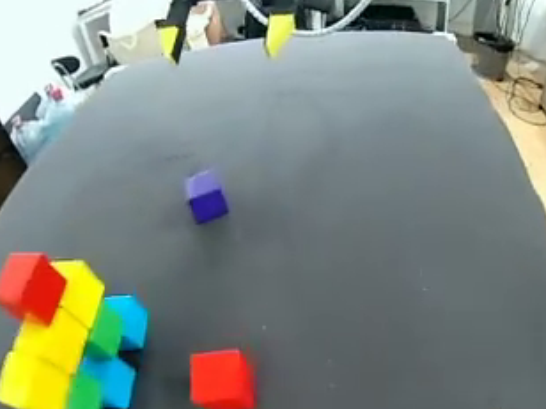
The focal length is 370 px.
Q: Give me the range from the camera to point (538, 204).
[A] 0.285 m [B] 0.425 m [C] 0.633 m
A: [A]
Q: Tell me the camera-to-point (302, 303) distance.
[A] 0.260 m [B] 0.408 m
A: [A]
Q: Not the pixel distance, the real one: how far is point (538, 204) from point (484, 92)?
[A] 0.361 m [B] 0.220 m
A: [B]
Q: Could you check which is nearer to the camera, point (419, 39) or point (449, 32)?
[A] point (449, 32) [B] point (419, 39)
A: [B]
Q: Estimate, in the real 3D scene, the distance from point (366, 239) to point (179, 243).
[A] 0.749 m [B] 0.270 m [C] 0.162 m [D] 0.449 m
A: [C]
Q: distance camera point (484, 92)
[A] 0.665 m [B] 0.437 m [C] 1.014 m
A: [B]
